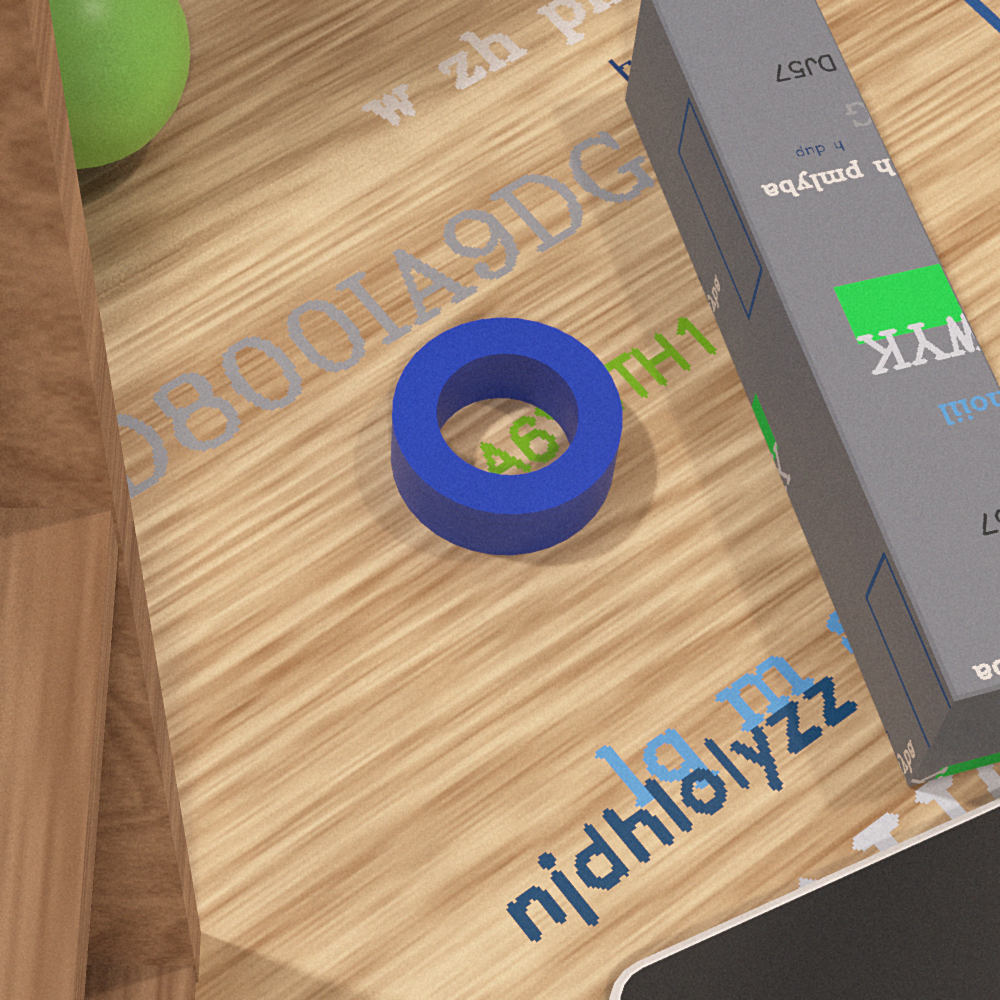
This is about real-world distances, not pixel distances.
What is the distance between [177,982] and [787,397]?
0.606 feet

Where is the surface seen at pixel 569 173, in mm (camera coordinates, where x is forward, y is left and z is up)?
(579, -17, 81)

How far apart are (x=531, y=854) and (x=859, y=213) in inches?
6.32

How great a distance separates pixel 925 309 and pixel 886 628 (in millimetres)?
72

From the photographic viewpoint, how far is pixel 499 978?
0.476 metres

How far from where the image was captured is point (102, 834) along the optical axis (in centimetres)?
40.1

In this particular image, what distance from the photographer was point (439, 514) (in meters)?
0.518

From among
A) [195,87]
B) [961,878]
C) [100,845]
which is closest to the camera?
[100,845]

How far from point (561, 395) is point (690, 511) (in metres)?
0.040

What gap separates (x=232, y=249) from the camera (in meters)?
0.562

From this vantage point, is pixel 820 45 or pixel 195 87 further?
pixel 195 87

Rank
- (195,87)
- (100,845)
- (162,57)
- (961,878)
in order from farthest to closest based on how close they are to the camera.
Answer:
(195,87)
(162,57)
(961,878)
(100,845)

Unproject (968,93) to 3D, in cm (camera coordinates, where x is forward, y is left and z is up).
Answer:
(60.0, -12.1, 10.5)

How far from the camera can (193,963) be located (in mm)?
461

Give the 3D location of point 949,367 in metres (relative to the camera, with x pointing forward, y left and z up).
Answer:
(0.502, -0.097, 0.029)

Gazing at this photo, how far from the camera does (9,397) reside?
279mm

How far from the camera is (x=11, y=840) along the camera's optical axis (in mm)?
279

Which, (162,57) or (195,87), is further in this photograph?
(195,87)

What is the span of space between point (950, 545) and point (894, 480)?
0.018 metres

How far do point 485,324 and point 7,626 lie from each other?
253 millimetres

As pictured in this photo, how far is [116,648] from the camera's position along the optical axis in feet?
1.110

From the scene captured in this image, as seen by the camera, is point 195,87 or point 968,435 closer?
point 968,435

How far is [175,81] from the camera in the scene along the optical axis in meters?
0.547
